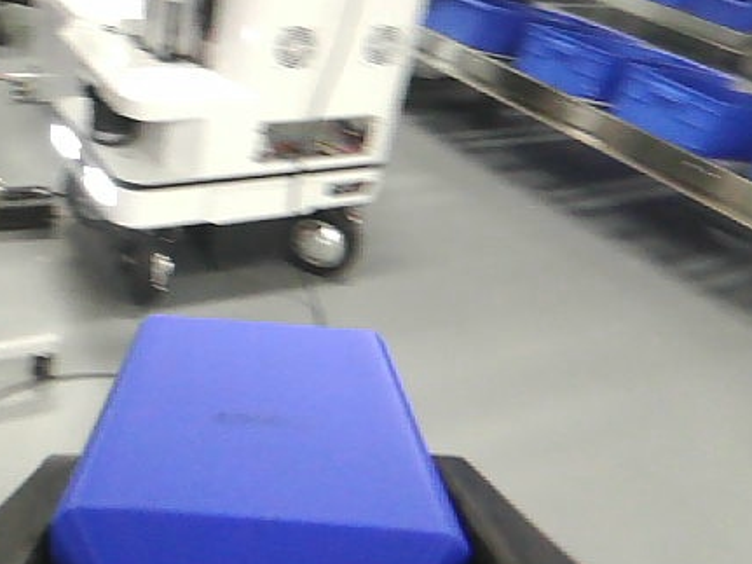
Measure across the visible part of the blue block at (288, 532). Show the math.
Real size ≈ 4.5 cm
Opposite edges: (49, 532), (464, 532)
Size in pixels = 464 − 49 = 415 px
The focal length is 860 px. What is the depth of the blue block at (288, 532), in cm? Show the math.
Distance = focal length × real size / size in pixels = 860 × 4.5 / 415 = 9.3 cm
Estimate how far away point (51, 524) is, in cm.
9.5
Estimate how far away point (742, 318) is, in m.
2.34
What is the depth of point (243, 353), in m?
0.13
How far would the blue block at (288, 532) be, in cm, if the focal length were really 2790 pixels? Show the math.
Distance = focal length × real size / size in pixels = 2790 × 4.5 / 415 = 30.3 cm
